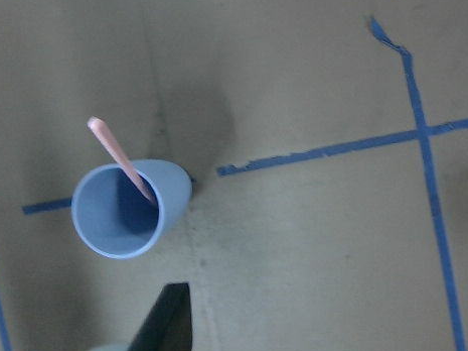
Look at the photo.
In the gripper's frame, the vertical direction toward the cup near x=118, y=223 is down.
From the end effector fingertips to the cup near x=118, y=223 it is 331 millimetres.
